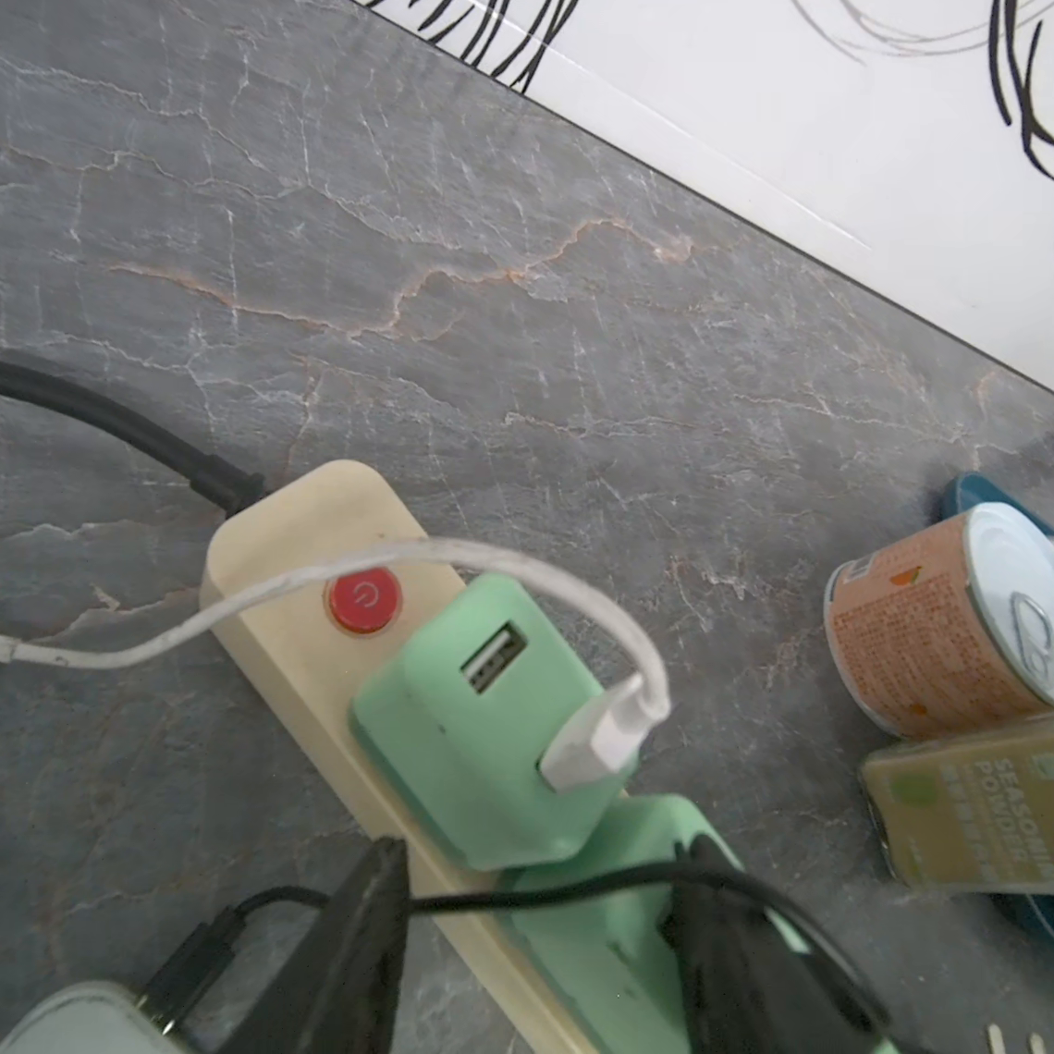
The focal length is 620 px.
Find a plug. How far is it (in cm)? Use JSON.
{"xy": [459, 713], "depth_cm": 9.5}
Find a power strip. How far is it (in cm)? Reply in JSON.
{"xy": [337, 512], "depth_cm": 14.7}
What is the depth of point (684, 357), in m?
0.288
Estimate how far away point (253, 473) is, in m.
0.171
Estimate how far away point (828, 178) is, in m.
0.395
